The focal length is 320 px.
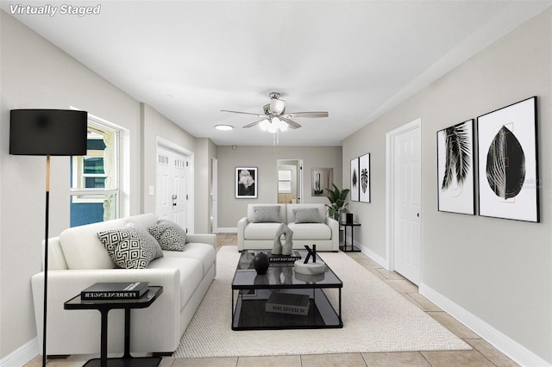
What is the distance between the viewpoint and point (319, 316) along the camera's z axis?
2.88m

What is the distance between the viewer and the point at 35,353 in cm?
226

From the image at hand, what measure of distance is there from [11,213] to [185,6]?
176 cm

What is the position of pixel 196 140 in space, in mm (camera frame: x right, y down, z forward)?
(-1787, -956, 7098)

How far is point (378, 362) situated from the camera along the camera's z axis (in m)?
2.17

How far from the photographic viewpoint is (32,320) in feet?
7.42

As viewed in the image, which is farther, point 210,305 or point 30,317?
point 210,305

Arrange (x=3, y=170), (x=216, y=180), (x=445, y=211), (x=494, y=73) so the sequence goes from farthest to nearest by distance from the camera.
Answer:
1. (x=216, y=180)
2. (x=445, y=211)
3. (x=494, y=73)
4. (x=3, y=170)

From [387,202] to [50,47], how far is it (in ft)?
14.0

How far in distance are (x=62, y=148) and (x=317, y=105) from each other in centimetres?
318

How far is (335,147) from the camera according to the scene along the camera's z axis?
8.48 m

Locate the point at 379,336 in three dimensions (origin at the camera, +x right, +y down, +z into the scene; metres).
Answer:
(0.83, 1.23, 2.54)

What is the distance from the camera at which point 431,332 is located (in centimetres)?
259

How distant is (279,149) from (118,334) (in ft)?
21.9

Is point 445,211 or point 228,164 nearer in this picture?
point 445,211

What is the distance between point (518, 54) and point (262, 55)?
74.1 inches

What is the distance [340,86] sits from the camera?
11.6 feet

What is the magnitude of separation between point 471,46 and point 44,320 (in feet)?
11.8

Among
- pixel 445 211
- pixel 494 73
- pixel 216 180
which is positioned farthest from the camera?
pixel 216 180

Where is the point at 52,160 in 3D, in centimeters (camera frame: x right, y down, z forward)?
(-179, -18, 253)

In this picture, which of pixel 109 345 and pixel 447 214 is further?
pixel 447 214

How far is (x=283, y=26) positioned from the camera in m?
2.23

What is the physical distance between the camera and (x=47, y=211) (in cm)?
191
